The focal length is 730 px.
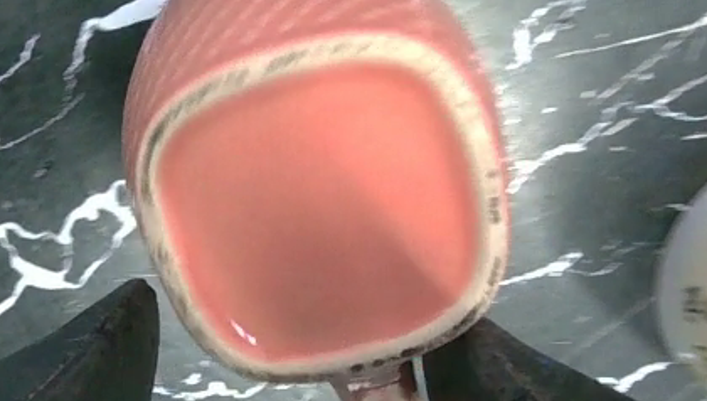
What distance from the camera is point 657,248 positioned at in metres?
0.22

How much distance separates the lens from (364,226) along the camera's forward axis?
0.10 meters

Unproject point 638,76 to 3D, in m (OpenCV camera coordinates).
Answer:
(0.078, -0.034, 0.206)

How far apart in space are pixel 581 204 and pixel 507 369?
0.13 meters

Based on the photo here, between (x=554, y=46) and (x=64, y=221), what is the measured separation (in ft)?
0.47

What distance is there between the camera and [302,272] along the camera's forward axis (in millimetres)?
102

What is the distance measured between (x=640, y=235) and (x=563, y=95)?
0.05 meters

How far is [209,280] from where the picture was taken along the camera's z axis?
0.10m

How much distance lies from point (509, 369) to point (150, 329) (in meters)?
0.07

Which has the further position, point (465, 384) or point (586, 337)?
point (586, 337)

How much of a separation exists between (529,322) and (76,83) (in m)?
0.15

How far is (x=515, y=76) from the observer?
20.2 cm

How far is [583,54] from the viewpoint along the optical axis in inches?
7.98

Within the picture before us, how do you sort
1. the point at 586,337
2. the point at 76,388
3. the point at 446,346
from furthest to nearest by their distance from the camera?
the point at 586,337 > the point at 446,346 > the point at 76,388

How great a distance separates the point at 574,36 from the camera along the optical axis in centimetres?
20.1

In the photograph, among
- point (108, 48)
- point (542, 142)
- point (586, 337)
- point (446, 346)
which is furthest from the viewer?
point (586, 337)

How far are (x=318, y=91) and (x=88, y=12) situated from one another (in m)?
0.12

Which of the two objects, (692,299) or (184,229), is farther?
(692,299)

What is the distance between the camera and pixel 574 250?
0.22 m

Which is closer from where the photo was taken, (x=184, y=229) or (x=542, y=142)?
(x=184, y=229)

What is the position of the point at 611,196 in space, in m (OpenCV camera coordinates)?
(0.074, -0.001, 0.216)

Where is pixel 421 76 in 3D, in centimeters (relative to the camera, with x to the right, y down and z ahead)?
(0.8, -1.6, 9.4)

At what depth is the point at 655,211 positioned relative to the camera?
219 mm
